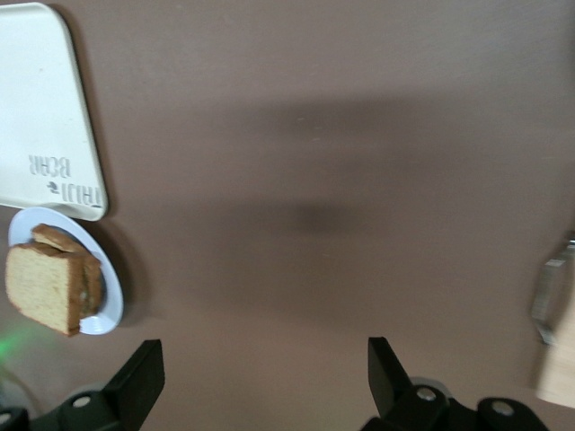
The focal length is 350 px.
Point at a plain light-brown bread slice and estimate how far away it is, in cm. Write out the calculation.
Position in the image: (45, 282)
Opposite edges: (40, 322), (46, 247)
Span in pixels = √((46 − 40)² + (322 − 247)²) = 75 px
True span ≈ 10.8 cm
Depth = focal length × true span / span in pixels = 350 × 10.8 / 75 = 50.4 cm
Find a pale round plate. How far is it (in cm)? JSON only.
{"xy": [101, 323], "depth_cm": 53.7}
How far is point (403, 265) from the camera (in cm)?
35.5
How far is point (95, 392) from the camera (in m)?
0.108
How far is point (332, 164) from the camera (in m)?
0.343
